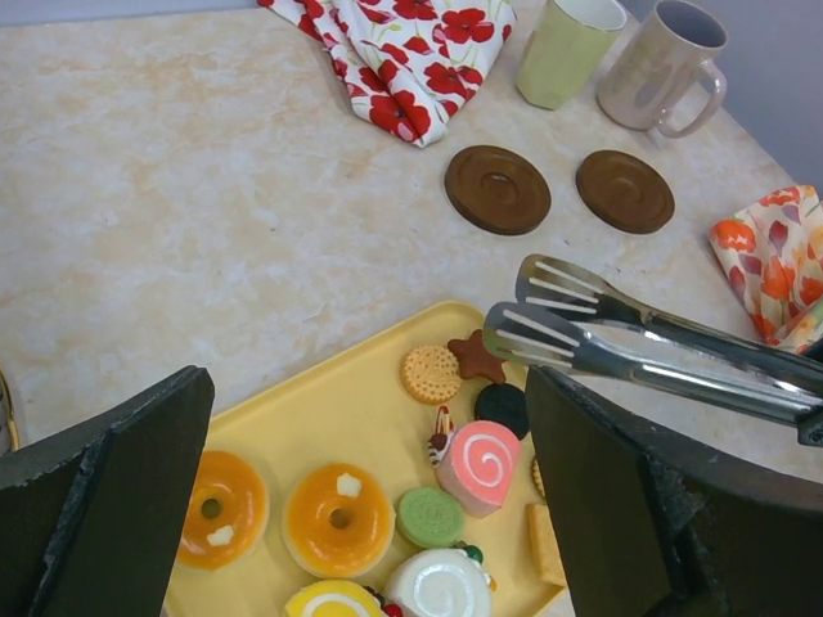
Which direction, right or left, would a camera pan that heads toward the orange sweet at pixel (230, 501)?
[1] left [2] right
1
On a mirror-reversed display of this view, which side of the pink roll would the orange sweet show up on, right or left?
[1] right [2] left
1
